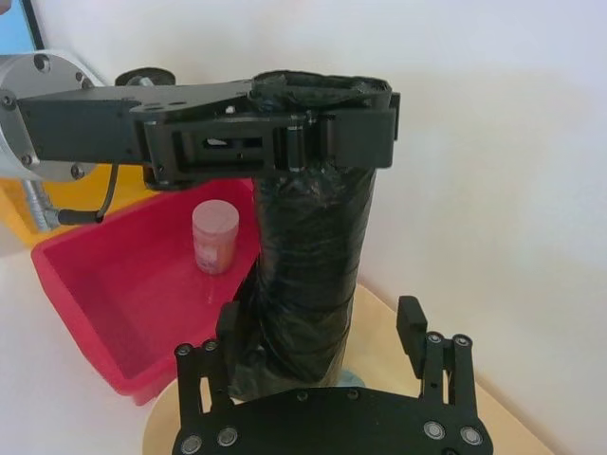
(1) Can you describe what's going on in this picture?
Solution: A black robotic gripper is holding a roll of shiny black plastic upright over a round pale surface, next to a red bin with a small pinkish container in it, and another gripper's fingers show at the bottom edge.
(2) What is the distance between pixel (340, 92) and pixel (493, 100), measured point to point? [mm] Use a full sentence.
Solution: Pixel (493, 100) lies at a distance from pixel (340, 92) of about 175 millimetres.
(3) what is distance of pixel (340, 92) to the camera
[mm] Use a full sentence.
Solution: The range from the camera to pixel (340, 92) is 119 millimetres.
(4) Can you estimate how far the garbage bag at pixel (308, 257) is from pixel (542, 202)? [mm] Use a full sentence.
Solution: The straight-line distance between pixel (542, 202) and the garbage bag at pixel (308, 257) is 193 millimetres.
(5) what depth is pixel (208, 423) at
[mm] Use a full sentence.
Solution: Pixel (208, 423) has a depth from the camera of 104 millimetres.
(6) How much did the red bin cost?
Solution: I can't tell its price from the photo.
